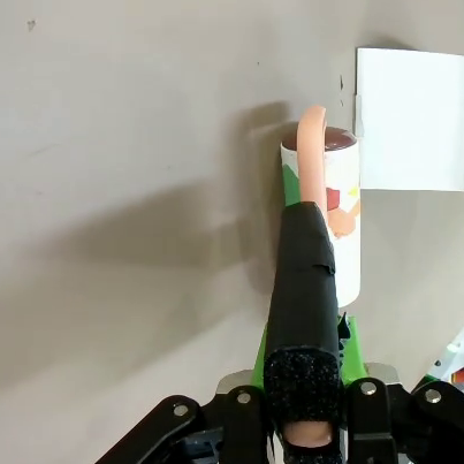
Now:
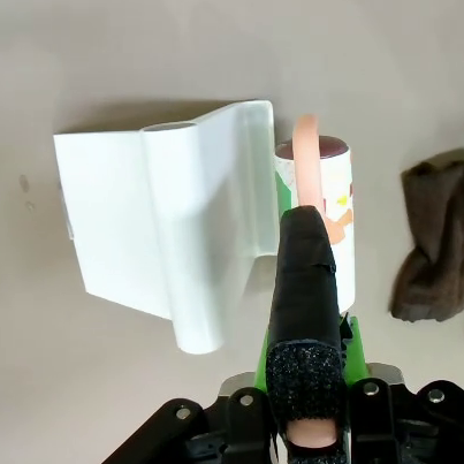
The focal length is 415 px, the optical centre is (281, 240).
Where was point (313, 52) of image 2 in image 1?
[446, 29]
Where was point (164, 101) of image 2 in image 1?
[400, 44]
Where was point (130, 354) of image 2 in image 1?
[362, 254]
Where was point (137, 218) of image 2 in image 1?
[450, 114]
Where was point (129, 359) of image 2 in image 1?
[361, 260]
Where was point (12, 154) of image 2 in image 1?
[333, 55]
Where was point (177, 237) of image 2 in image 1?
out of view
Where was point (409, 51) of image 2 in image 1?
out of view
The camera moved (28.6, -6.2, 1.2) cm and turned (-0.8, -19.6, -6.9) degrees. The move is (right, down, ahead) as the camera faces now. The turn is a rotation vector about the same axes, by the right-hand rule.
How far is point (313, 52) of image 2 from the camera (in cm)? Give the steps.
Match in image 1: (446, 29)
Lens distortion: too large to triangulate
Depth by eye ≈ 27.2 cm
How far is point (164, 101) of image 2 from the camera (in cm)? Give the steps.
Match in image 1: (400, 44)
Lens distortion: too large to triangulate
Depth by eye ≈ 23.9 cm
